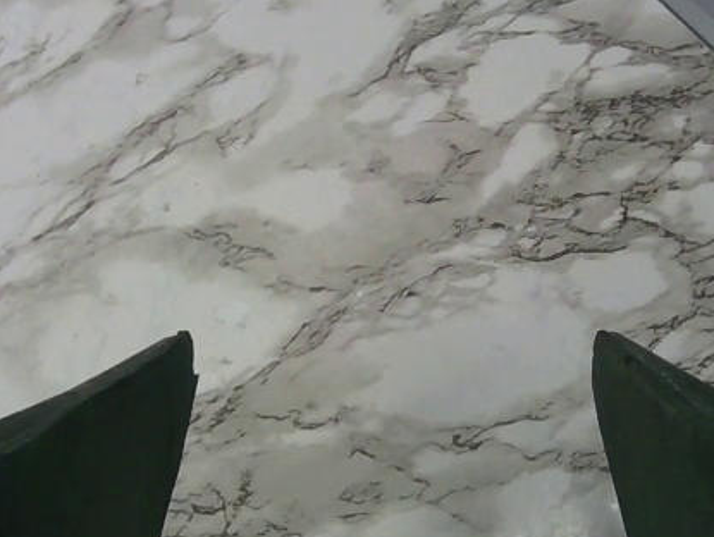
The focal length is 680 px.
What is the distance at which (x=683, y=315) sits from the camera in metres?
0.211

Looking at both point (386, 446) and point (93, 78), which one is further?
point (93, 78)

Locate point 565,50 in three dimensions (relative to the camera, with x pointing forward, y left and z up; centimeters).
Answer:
(27.7, -8.8, 9.2)

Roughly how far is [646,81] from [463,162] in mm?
80

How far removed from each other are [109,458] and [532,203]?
0.585 feet

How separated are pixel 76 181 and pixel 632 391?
0.272 metres

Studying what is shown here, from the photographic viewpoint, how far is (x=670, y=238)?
0.738 feet

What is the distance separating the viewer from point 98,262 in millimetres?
288

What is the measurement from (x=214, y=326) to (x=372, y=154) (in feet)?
0.304

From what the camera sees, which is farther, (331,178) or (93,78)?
(93,78)

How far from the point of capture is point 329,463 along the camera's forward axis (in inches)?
8.68

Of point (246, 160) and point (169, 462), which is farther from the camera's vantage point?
point (246, 160)

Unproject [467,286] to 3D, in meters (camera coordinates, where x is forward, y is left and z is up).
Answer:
(0.237, -0.039, -0.006)

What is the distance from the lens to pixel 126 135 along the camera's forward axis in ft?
1.055

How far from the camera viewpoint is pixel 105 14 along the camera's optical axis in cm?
37.3

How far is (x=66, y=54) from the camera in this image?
1.195ft

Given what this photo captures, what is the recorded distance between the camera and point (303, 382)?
0.237 meters

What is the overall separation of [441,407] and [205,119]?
0.175 metres

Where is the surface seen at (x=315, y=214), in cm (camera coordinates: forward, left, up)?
(27.1, 1.6, 2.2)

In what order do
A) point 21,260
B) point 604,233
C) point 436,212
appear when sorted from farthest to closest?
point 21,260 → point 436,212 → point 604,233

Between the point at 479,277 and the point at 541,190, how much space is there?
0.043 m

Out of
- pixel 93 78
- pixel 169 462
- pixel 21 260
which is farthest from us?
pixel 93 78

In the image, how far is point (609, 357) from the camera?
0.129 metres
